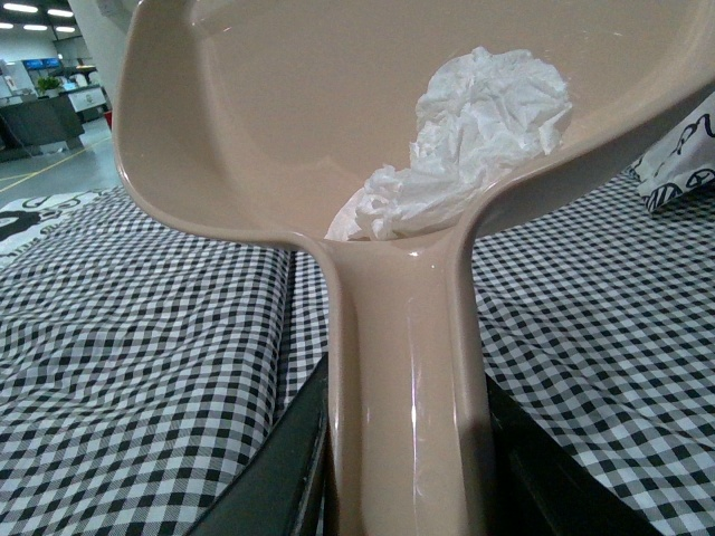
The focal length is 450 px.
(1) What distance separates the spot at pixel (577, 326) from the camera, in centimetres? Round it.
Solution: 53 cm
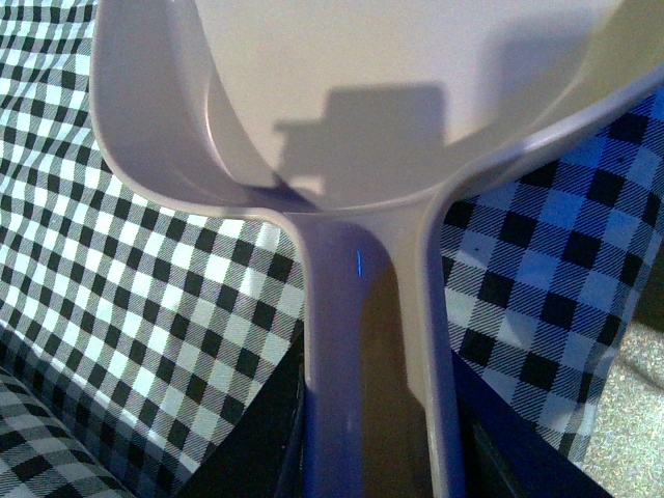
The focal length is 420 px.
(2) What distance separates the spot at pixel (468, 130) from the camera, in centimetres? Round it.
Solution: 15 cm
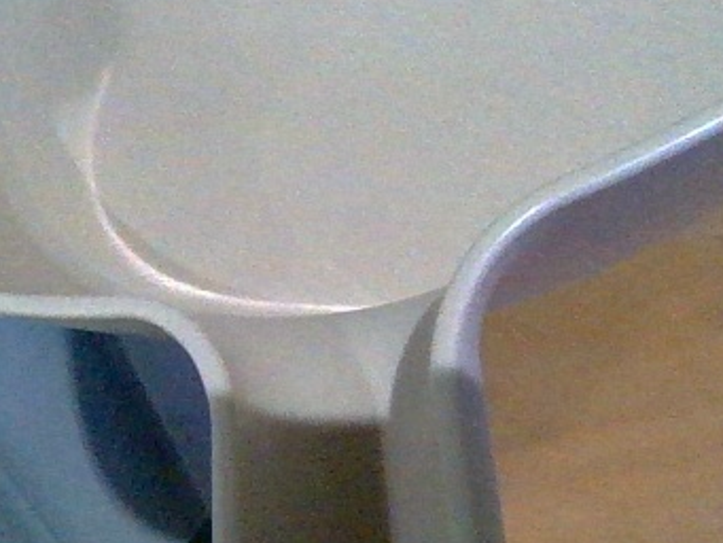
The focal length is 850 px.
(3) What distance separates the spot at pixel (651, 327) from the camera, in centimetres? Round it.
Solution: 49 cm
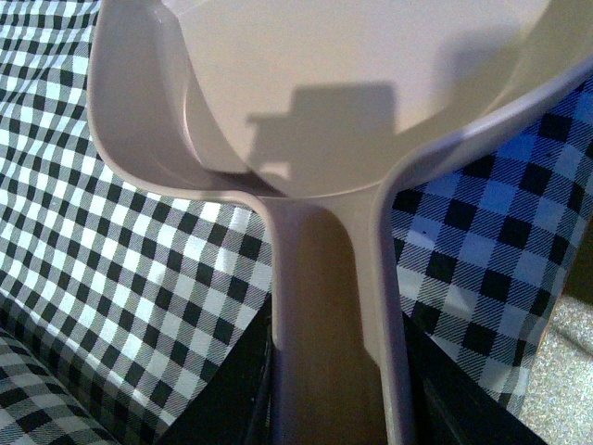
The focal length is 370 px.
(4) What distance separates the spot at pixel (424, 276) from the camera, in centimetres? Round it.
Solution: 14 cm
